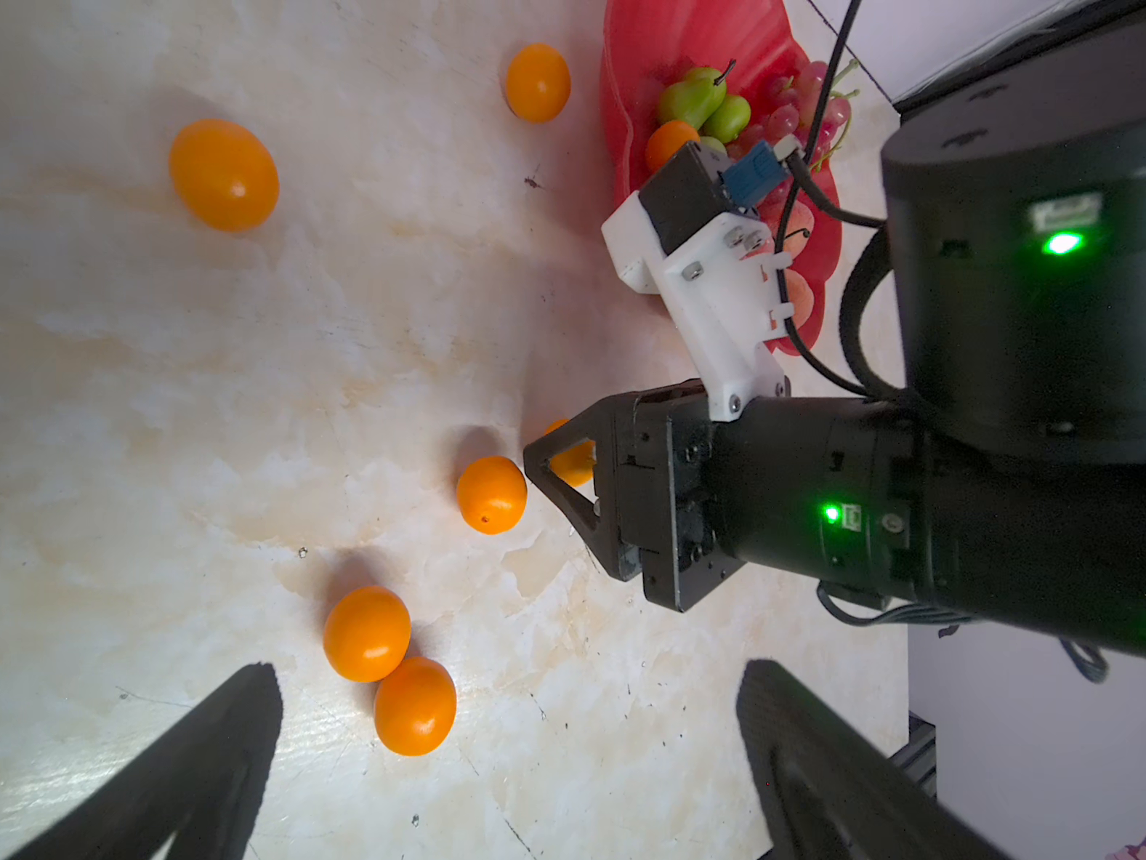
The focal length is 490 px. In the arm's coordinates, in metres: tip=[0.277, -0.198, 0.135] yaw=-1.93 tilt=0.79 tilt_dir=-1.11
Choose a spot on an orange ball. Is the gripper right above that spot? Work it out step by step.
Orange ball: at (418, 698)
Going straight down, the gripper lands at: (323, 576)
Gap right in the picture ≈ 0.030 m
Gap up in the picture ≈ -0.043 m
Picture right, in the arm's axes = (cos(yaw), sin(yaw)) = (cos(-1.93), sin(-1.93)) = (-0.352, -0.936)
Picture up, in the arm's axes = (-sin(yaw), cos(yaw)) = (0.936, -0.352)
Move = gap right × picture right + gap up × picture up = 0.030 × (-0.352, -0.936) + (-0.043) × (0.936, -0.352) = (-0.051, -0.013) m
Target = tip + move = (0.277, -0.198) + (-0.051, -0.013) = (0.226, -0.211) m
Distance to move = √((-0.051)² + (-0.013)²) = 0.053 m
Lined up (within 0.02 m)? 0.053 ≥ 0.02, so no
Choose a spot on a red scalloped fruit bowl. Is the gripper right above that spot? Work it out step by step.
Red scalloped fruit bowl: at (665, 38)
Going straight down, the gripper lands at: (323, 576)
Gap right in the picture ≈ 0.199 m
Gap up in the picture ≈ 0.296 m
Picture right, in the arm's axes = (cos(yaw), sin(yaw)) = (cos(-1.93), sin(-1.93)) = (-0.352, -0.936)
Picture up, in the arm's axes = (-sin(yaw), cos(yaw)) = (0.936, -0.352)
Move = gap right × picture right + gap up × picture up = 0.199 × (-0.352, -0.936) + 0.296 × (0.936, -0.352) = (0.207, -0.290) m
Target = tip + move = (0.277, -0.198) + (0.207, -0.290) = (0.484, -0.488) m
Distance to move = √(0.207² + (-0.290)²) = 0.356 m
Lined up (within 0.02 m)? 0.356 ≥ 0.02, so no
